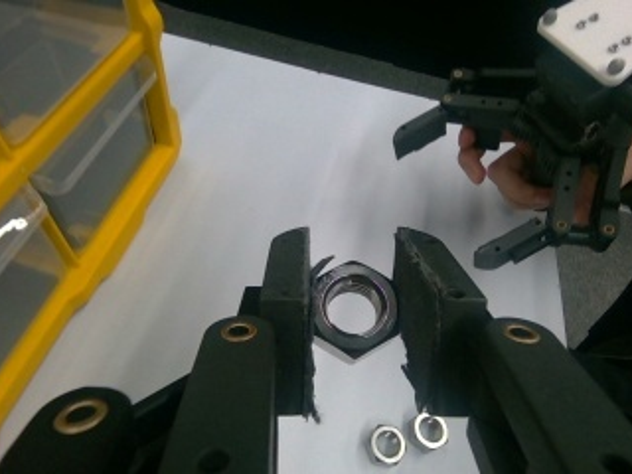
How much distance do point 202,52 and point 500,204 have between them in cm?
34.3

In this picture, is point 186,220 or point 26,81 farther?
point 186,220

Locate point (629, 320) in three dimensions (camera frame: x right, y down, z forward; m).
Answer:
(0.328, 0.088, 0.445)

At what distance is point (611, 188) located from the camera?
0.758 ft

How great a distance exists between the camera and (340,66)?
4.922 feet

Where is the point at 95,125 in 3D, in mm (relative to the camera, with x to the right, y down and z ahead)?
(-125, -64, 243)

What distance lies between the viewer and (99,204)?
285 mm

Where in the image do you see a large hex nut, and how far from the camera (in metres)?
(352, 307), 0.312 metres

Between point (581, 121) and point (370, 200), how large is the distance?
0.561 ft

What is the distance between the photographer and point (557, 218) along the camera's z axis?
0.764ft

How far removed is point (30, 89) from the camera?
199 millimetres

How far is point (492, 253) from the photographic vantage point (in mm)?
233

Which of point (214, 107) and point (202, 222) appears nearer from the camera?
point (202, 222)

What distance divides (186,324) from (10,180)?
0.445ft

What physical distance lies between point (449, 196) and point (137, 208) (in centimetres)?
26.1

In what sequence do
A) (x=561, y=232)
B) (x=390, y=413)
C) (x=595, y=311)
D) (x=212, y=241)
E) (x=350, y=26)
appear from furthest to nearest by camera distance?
(x=350, y=26), (x=595, y=311), (x=212, y=241), (x=390, y=413), (x=561, y=232)

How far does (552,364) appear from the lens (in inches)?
2.44

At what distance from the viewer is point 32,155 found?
0.673 ft
